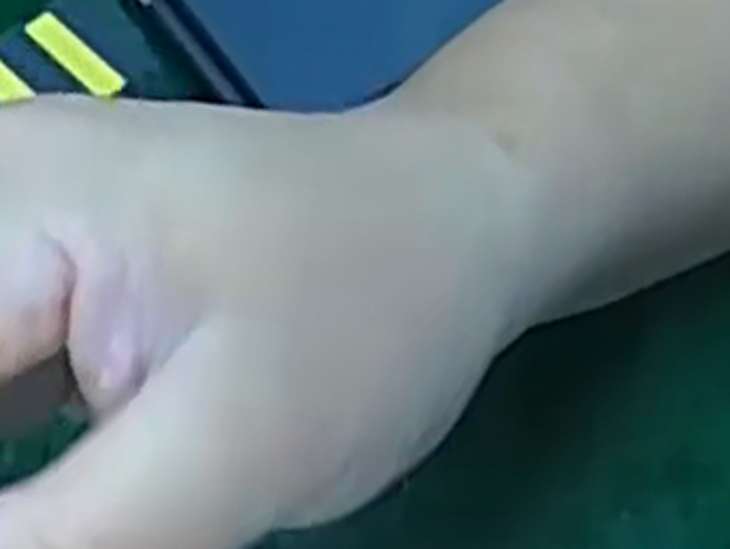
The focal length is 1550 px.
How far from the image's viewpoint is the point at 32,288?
0.586ft

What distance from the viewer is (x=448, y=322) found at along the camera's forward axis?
20.7 cm

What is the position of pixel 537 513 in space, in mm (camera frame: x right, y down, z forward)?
(32, 45, 292)

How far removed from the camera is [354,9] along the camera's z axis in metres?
0.348

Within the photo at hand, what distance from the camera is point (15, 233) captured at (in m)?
0.178

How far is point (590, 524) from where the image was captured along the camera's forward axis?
292 mm

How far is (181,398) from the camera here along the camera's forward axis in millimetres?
178

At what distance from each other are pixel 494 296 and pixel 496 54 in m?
0.040

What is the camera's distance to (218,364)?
0.179m

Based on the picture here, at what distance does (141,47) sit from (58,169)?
0.587 ft

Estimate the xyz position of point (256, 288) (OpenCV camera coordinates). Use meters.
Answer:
(-0.013, 0.002, 0.182)

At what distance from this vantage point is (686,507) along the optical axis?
294 mm

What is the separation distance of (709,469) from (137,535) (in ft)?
0.503

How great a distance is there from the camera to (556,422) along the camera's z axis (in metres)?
0.302

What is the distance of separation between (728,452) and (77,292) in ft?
0.524

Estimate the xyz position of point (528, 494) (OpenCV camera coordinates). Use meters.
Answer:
(0.031, 0.042, 0.294)

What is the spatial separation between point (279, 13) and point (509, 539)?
13.1cm

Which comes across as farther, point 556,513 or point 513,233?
point 556,513

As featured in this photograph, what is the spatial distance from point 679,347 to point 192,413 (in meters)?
0.158

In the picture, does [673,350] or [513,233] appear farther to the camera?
[673,350]
